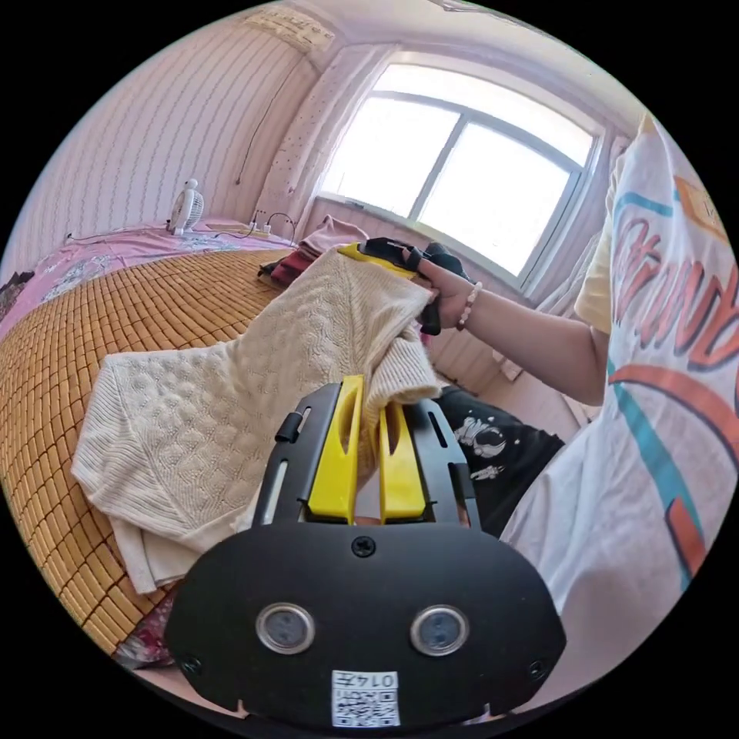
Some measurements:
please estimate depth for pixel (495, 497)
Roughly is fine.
22 centimeters
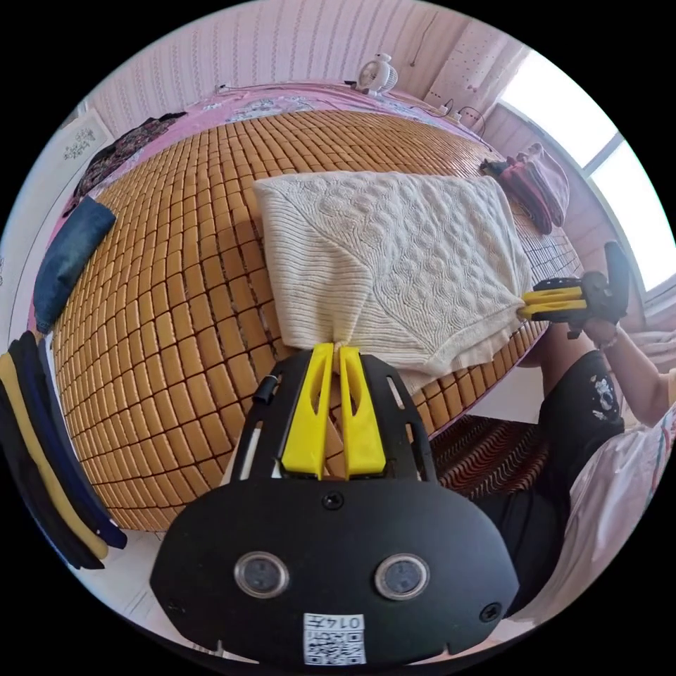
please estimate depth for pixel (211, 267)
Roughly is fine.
22 centimeters
